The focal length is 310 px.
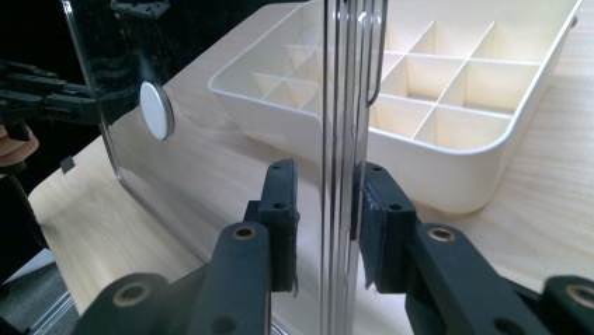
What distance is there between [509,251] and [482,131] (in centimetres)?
8.6

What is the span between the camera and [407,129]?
271 mm

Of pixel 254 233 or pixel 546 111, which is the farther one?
pixel 546 111

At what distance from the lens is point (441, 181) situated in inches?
7.81

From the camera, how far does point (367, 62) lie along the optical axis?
73 mm

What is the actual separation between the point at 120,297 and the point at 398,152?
0.177 meters

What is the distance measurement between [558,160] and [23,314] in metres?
1.687

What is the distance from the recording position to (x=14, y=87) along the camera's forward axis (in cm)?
28.7

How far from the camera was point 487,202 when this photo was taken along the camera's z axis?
22.3cm

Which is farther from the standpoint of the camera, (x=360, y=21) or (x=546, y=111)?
(x=546, y=111)

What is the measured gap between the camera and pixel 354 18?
68 mm

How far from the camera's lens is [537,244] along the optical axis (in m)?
0.194

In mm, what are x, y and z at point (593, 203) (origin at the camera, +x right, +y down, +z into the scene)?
(194, 24, 199)

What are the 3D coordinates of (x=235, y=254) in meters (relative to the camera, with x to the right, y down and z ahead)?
(-0.013, 0.018, 0.063)

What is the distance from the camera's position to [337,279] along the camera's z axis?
0.318 feet

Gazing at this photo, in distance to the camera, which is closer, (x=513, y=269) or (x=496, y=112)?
(x=513, y=269)

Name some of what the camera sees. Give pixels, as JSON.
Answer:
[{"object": "knob", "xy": [156, 108]}]

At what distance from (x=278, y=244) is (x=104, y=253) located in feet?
1.105
